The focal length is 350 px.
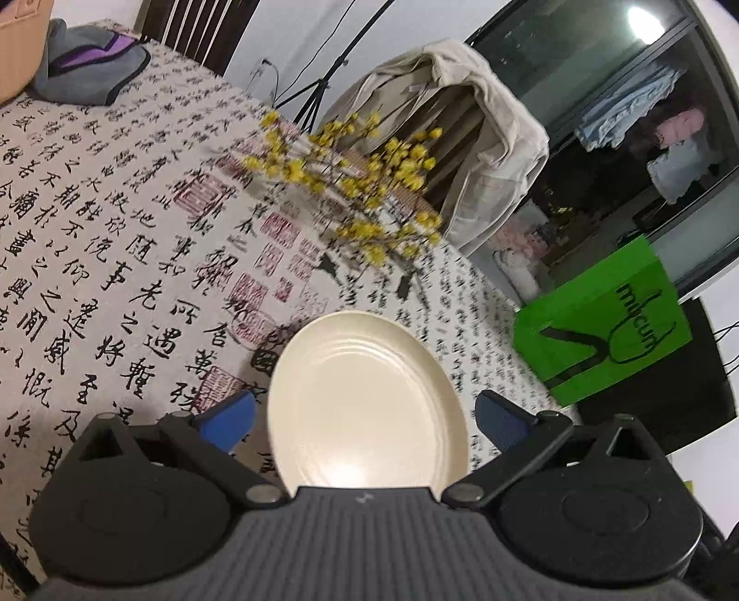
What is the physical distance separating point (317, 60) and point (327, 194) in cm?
130.4

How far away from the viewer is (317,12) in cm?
108.9

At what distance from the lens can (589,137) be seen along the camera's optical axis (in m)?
1.809

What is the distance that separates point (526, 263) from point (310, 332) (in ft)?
10.235

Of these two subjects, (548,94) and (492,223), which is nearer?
(492,223)

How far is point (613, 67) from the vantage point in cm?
112.4

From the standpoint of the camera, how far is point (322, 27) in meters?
1.157

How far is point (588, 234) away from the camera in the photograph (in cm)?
330.3

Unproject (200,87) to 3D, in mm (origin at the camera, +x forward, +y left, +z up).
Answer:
(358, 224, 298)

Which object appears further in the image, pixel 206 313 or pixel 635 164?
pixel 635 164

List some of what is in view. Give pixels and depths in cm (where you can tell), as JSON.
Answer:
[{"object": "grey-purple pouch", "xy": [88, 69]}, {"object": "cream ridged plate", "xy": [365, 402], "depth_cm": 29.3}]

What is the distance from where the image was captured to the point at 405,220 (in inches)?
16.05

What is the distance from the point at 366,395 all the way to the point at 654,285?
1.406 feet

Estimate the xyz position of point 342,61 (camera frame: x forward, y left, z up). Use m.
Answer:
(1.234, 0.105, 1.080)

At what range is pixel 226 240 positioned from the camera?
0.283m

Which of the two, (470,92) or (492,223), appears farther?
(492,223)

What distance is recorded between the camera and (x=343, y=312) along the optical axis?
0.937 feet

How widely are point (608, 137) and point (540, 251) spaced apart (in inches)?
69.57
